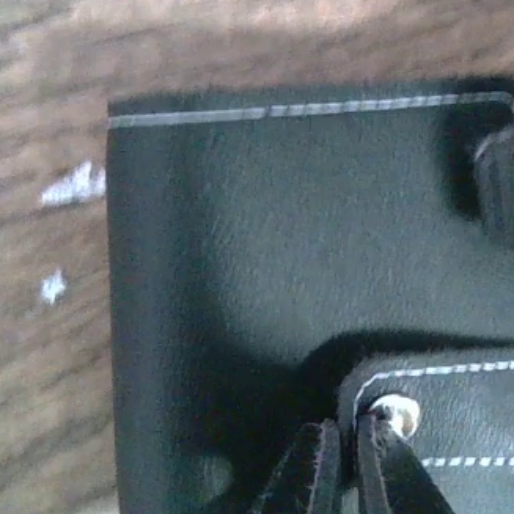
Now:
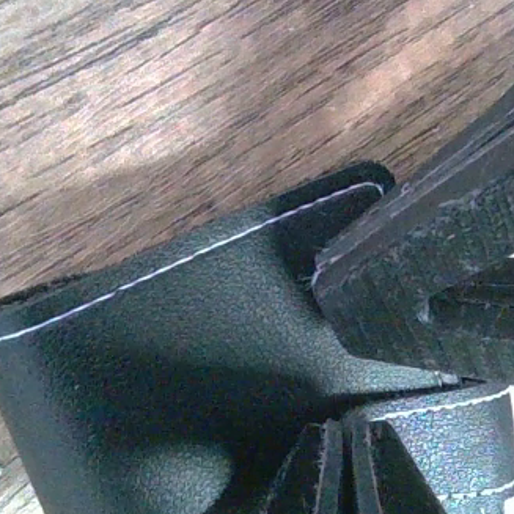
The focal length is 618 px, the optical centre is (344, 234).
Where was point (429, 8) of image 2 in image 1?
out of view
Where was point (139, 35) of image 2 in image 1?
out of view
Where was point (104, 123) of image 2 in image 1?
out of view
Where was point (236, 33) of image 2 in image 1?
out of view
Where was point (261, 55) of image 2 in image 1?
out of view
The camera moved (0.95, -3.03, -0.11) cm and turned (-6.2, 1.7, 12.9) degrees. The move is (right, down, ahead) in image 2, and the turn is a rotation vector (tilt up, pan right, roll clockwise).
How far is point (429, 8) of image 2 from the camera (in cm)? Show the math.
In image 1: out of view, so can't triangulate
Depth ~ 11.6 cm
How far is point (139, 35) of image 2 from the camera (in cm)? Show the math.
In image 1: out of view, so can't triangulate
Depth ~ 9.7 cm
